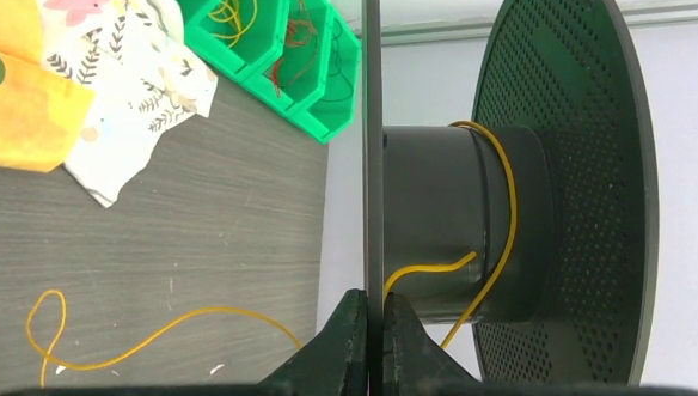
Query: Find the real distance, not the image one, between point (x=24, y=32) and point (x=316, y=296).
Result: Looks like 0.637 m.
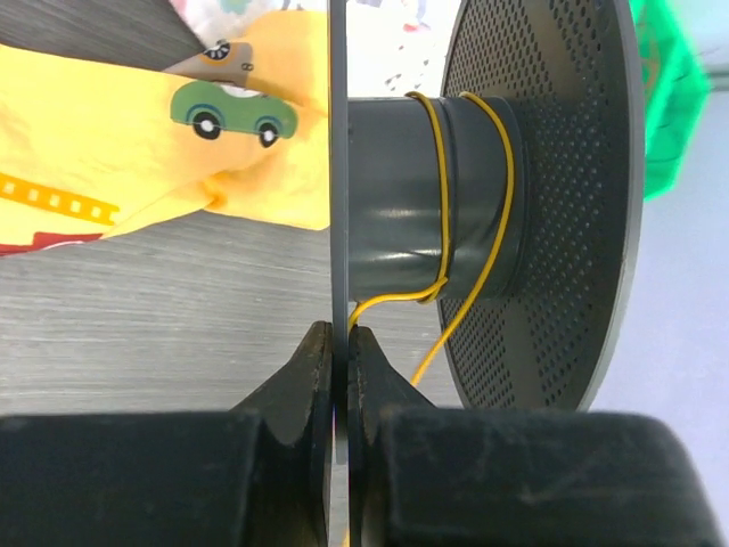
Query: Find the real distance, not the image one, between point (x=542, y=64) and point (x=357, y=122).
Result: Looks like 0.057 m.
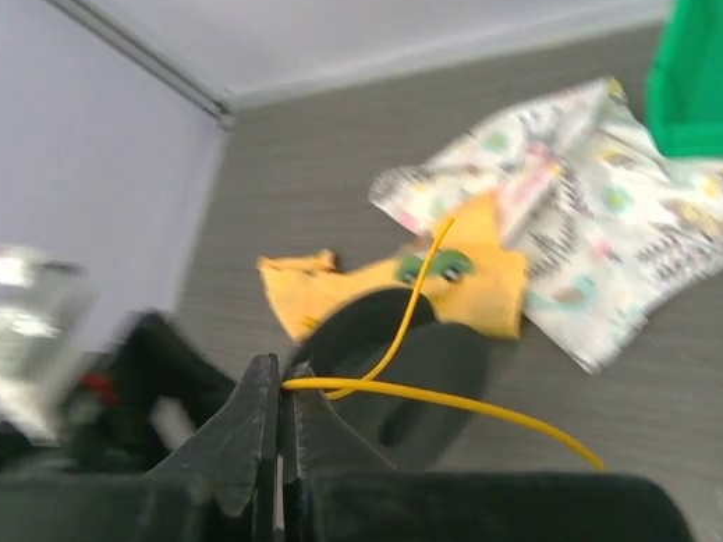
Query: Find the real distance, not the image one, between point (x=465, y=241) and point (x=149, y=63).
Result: Looks like 0.623 m.
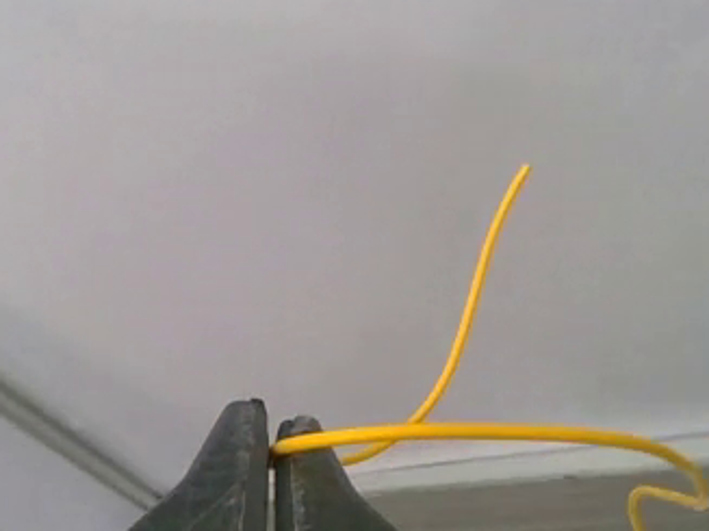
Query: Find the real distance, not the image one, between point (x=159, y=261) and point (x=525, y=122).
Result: Looks like 0.324 m.
